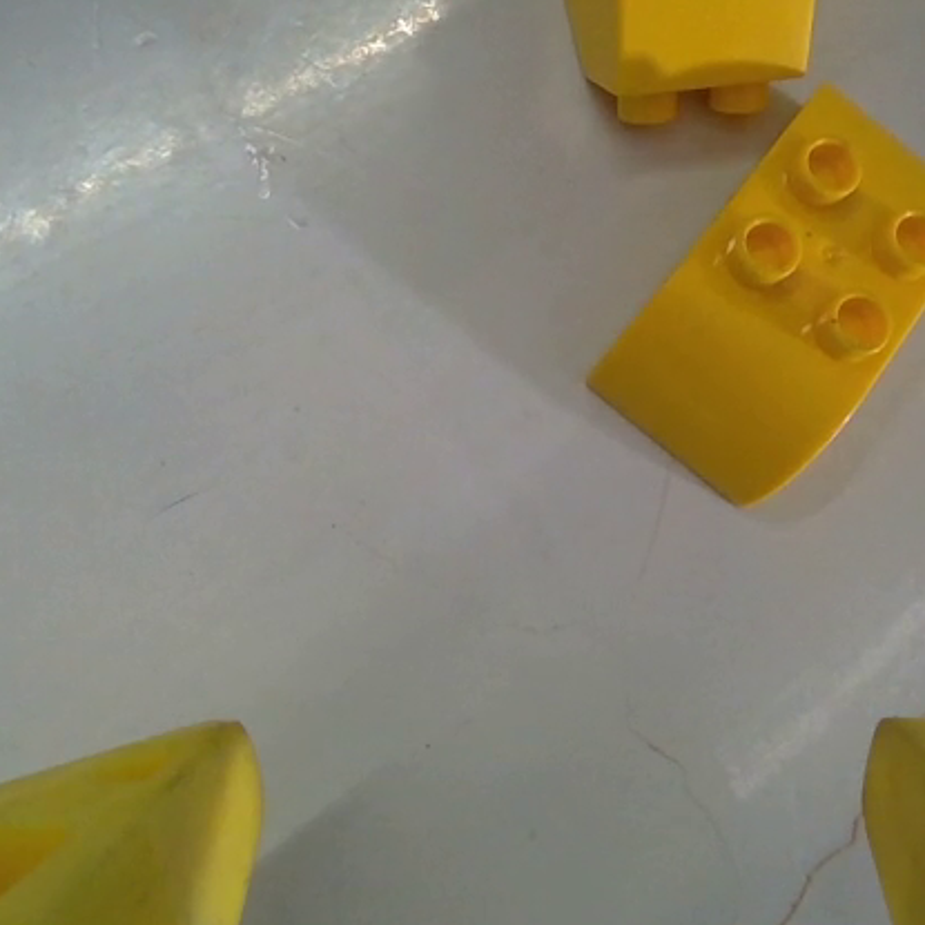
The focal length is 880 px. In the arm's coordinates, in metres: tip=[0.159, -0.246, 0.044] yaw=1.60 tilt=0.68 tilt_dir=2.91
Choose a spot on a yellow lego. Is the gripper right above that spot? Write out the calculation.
Yellow lego: at (765, 339)
Where the gripper would land: (517, 733)
Gap right in the picture ≈ 0.032 m
Gap up in the picture ≈ 0.053 m
Picture right, in the arm's axes = (cos(yaw), sin(yaw)) = (cos(1.60), sin(1.60)) = (-0.029, 1.000)
Picture up, in the arm's axes = (-sin(yaw), cos(yaw)) = (-1.000, -0.029)
Move = gap right × picture right + gap up × picture up = 0.032 × (-0.029, 1.000) + 0.053 × (-1.000, -0.029) = (-0.054, 0.030) m
Target = tip + move = (0.159, -0.246) + (-0.054, 0.030) = (0.105, -0.216) m
Distance to move = √((-0.054)² + 0.030²) = 0.062 m
Lined up (within 0.02 m)? 0.062 ≥ 0.02, so no
